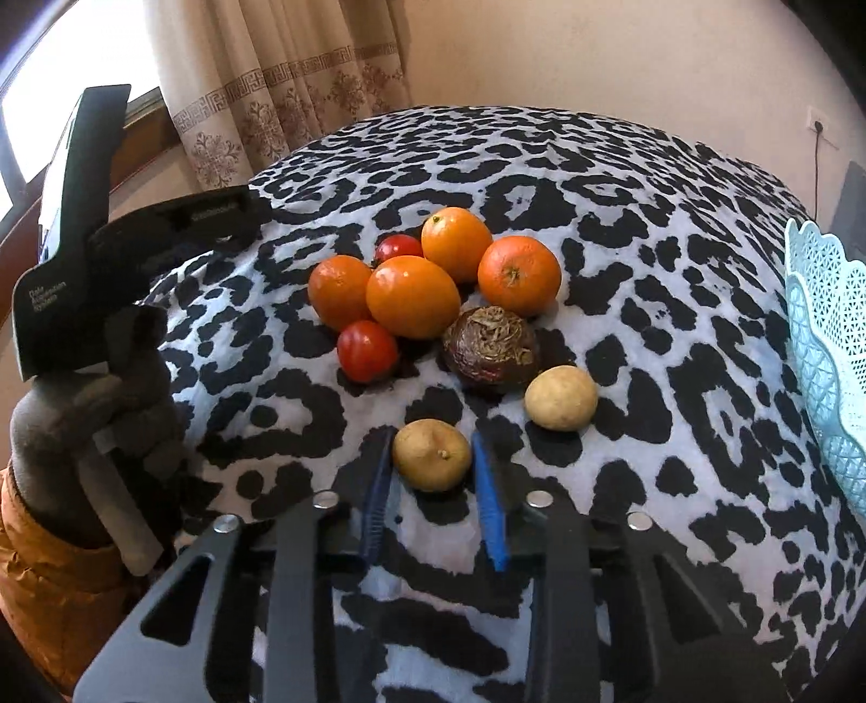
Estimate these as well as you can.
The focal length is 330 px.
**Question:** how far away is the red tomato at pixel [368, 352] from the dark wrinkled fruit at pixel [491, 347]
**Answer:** 5.2 centimetres.

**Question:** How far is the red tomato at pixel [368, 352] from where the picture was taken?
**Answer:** 14.1 centimetres.

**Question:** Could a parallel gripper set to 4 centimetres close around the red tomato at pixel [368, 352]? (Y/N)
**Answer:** Y.

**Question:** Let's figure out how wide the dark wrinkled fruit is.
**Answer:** 4.0 centimetres.

